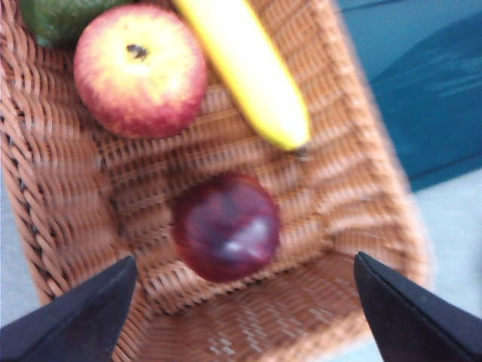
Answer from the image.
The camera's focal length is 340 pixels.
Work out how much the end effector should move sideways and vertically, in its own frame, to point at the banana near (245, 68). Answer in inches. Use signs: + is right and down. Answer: [-0.1, -2.5]
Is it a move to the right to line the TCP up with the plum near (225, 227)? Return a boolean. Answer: false
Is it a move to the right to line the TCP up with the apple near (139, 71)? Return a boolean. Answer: false
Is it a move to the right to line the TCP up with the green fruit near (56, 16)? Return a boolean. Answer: false
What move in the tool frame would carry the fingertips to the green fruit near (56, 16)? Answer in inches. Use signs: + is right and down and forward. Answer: [-4.2, -3.6, 4.1]
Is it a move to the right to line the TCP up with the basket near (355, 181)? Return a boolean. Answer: true
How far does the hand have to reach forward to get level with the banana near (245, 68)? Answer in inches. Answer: 4.5
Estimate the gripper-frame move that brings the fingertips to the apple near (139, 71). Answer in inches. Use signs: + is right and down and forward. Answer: [-2.1, -2.5, 2.9]
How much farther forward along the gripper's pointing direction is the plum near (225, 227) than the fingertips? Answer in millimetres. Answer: 47
